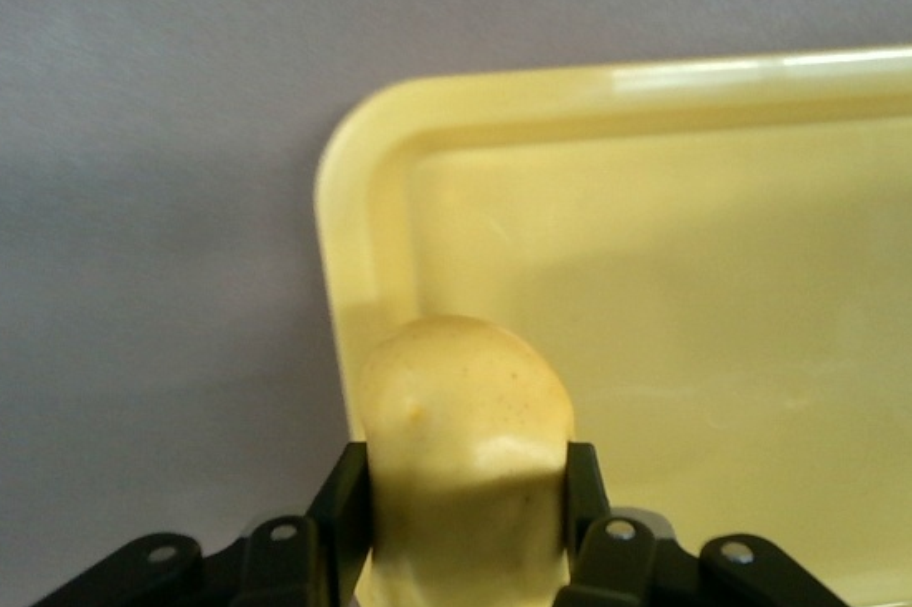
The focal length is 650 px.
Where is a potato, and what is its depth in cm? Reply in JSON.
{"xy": [463, 408], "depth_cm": 14.0}
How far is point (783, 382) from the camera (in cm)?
24.5
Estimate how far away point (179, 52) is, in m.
0.20
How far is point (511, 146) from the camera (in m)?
0.21
